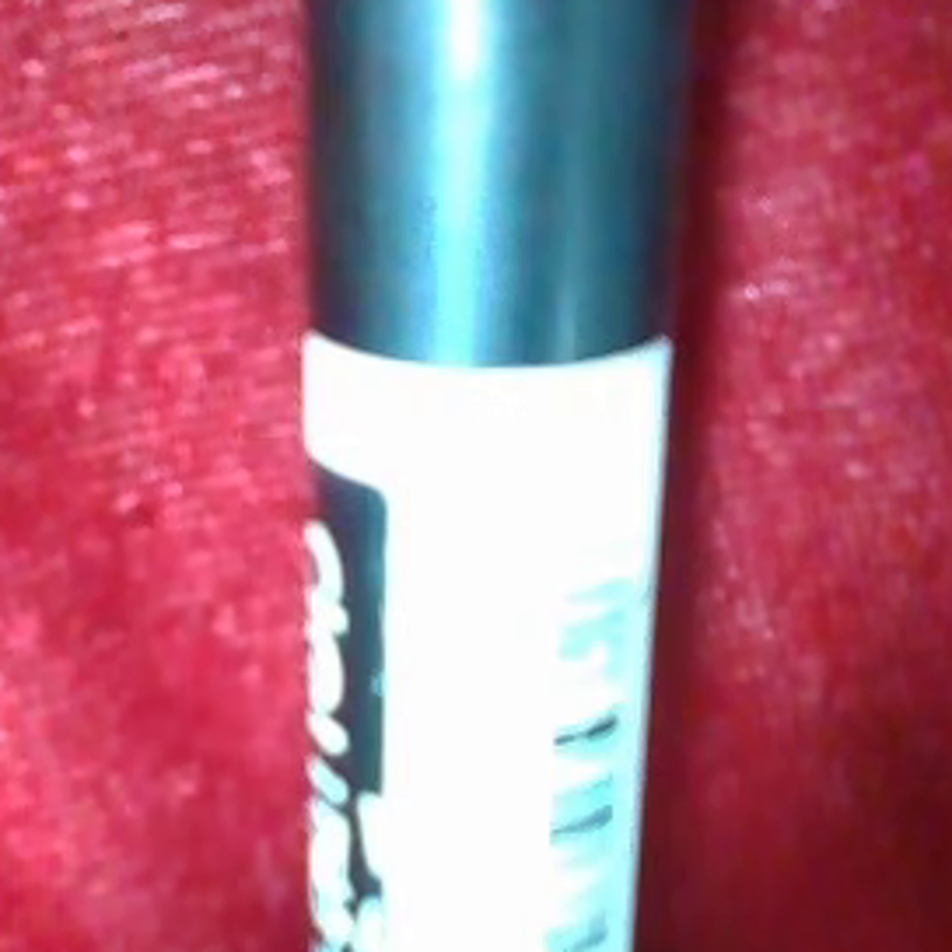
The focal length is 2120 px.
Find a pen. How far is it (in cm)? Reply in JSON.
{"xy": [498, 106], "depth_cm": 7.9}
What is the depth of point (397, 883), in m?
0.091
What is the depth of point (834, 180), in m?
0.094
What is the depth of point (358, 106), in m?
0.081
